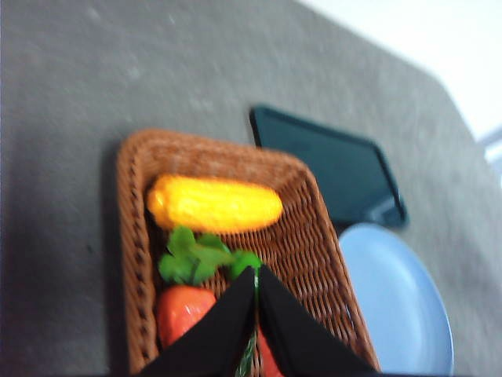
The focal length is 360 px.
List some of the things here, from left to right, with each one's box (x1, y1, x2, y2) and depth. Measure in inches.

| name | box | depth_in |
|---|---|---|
| brown wicker basket | [117, 130, 378, 373] | 13.7 |
| yellow toy corn | [147, 175, 282, 233] | 11.0 |
| red toy tomato | [157, 285, 216, 348] | 9.4 |
| green leafy vegetable | [158, 226, 235, 285] | 10.0 |
| light blue plate | [340, 224, 453, 375] | 17.7 |

